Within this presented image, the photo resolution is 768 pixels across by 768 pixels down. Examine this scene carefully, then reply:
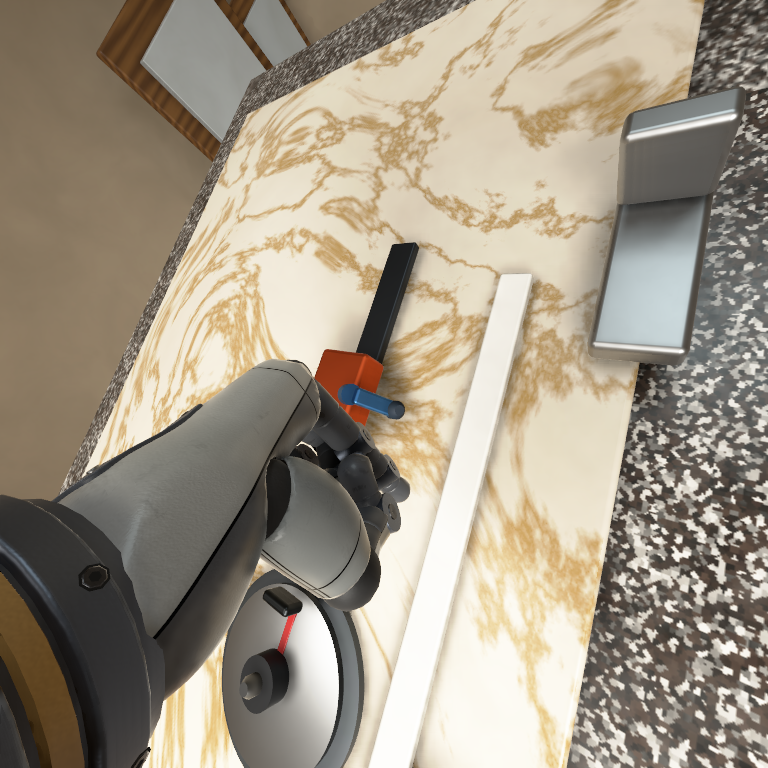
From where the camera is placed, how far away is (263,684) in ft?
0.955

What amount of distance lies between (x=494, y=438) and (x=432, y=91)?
0.507m

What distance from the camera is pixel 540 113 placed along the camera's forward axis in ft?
1.250

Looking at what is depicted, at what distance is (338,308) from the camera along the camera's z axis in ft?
1.475

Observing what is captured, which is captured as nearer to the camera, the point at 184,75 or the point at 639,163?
the point at 639,163

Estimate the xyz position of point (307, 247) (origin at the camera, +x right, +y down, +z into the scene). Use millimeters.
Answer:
(-118, -211, 529)

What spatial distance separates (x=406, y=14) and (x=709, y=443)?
0.902 meters

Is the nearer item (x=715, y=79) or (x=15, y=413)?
(x=715, y=79)

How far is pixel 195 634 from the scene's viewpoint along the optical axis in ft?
0.211

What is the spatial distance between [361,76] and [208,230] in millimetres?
421

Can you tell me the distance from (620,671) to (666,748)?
0.134ft

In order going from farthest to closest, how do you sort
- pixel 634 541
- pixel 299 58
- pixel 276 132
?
pixel 299 58, pixel 276 132, pixel 634 541

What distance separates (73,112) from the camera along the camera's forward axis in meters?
1.560

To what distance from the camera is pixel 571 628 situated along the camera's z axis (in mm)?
232

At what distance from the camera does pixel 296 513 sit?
9.2 cm

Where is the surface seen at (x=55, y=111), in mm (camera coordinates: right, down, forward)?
(-1453, -1205, 1514)

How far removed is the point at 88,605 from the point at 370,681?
322 mm

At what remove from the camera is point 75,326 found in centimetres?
167.8

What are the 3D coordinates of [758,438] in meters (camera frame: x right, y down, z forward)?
(0.266, 0.039, 0.243)

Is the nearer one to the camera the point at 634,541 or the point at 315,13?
the point at 634,541

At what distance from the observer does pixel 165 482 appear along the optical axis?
0.070m

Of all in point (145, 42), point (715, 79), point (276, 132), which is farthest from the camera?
point (145, 42)

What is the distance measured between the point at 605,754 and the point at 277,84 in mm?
1308
